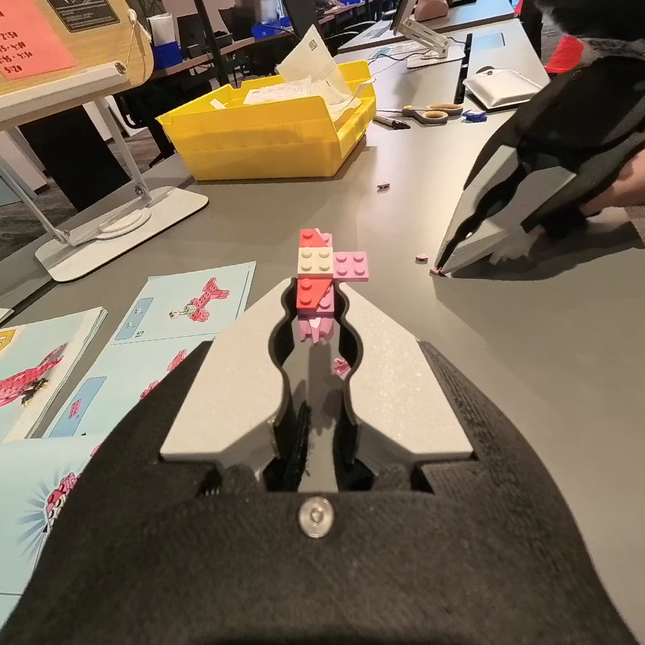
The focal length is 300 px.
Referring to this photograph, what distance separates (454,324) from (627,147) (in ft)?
0.465

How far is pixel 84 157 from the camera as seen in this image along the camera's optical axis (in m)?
2.238

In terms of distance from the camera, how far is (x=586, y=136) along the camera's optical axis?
187 millimetres

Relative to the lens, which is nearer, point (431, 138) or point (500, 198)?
point (500, 198)

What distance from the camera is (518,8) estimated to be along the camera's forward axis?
7.328 feet

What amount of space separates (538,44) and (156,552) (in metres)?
2.421

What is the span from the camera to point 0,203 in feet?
10.138

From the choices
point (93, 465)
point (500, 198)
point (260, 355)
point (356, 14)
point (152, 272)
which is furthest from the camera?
point (356, 14)

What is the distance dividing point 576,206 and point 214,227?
1.213 ft

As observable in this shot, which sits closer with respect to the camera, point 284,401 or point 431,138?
point 284,401

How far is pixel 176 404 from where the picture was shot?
7.4cm

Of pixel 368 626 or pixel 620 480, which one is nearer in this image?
pixel 368 626

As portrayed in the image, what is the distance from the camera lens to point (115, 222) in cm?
42.8

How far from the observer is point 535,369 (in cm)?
18.6

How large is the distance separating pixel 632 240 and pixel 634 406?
0.541ft

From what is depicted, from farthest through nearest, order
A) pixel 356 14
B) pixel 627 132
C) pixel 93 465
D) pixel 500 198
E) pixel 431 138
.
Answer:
1. pixel 356 14
2. pixel 431 138
3. pixel 500 198
4. pixel 627 132
5. pixel 93 465

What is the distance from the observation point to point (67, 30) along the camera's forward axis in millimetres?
328

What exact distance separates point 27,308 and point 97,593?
0.422 m

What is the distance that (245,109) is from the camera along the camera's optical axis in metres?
0.389

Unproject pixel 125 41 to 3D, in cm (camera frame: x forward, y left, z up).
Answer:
(37.2, 25.5, 36.5)

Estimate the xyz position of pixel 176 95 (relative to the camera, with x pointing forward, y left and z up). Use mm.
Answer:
(1959, 985, 1541)

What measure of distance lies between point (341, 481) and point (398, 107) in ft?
2.485

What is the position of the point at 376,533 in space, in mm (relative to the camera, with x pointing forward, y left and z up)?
(49, -9, -34)
